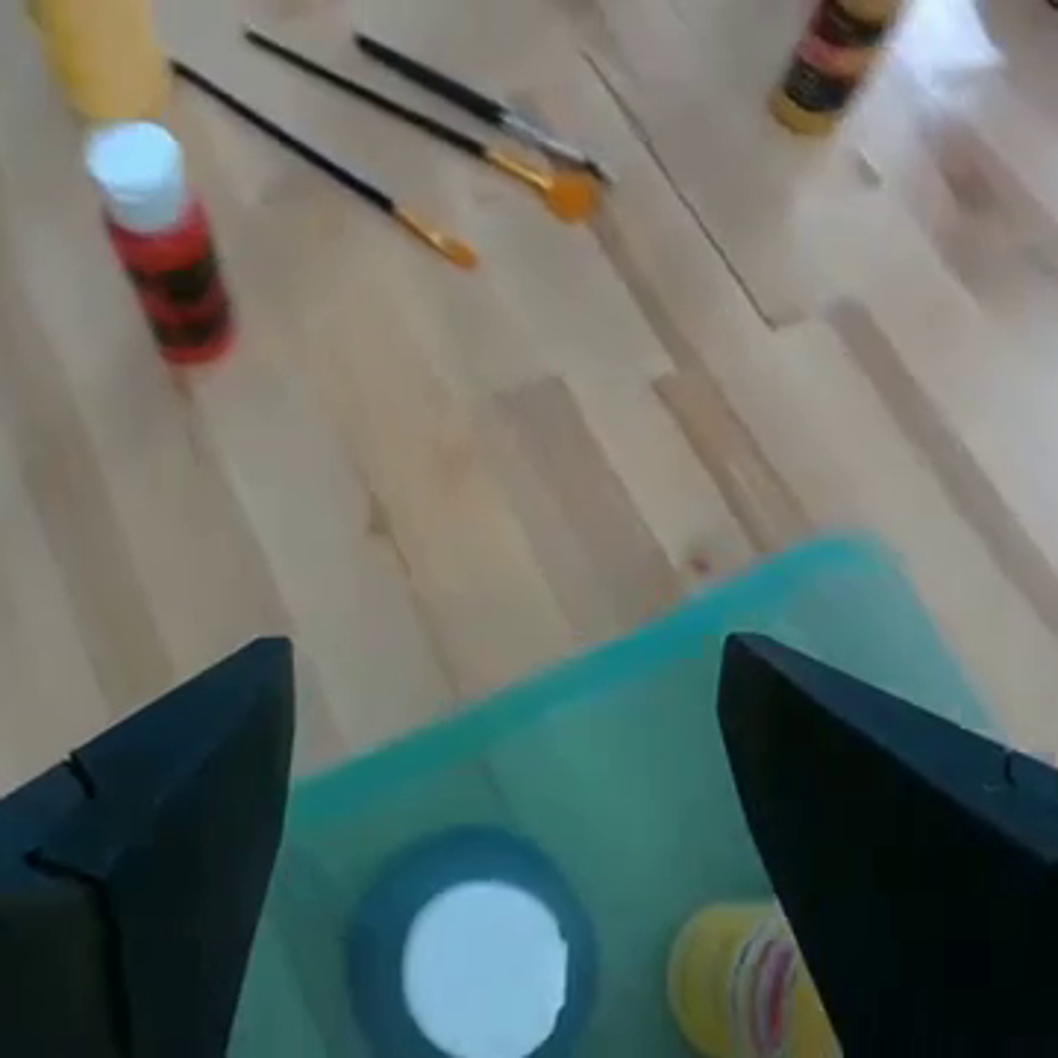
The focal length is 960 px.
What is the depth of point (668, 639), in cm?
34.3
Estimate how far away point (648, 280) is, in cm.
39.7
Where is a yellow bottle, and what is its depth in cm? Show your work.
Position in the image: (107, 60)
Opposite edges: (48, 61), (166, 61)
Apparent size = 166 - 48 = 118 px
Actual size ≈ 4.7 cm
Depth = focal length * actual size / apparent size = 960 * 4.7 / 118 = 38.2 cm
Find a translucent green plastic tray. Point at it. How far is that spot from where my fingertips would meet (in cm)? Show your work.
Where the fingertips would meet: at (532, 686), depth ≈ 10.9 cm
Translucent green plastic tray: at (577, 762), depth ≈ 32.7 cm
Forward = object depth - fingertip depth = 32.7 - 10.9 = 21.8 cm
Right of the fingertips ≈ 3.7 cm
Down from the fingertips ≈ 6.3 cm
Straight-line distance = sqrt(forward^2 + right^2 + down^2) = sqrt(21.8^2 + 3.7^2 + 6.3^2) = 23.0 cm
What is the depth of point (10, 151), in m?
0.411
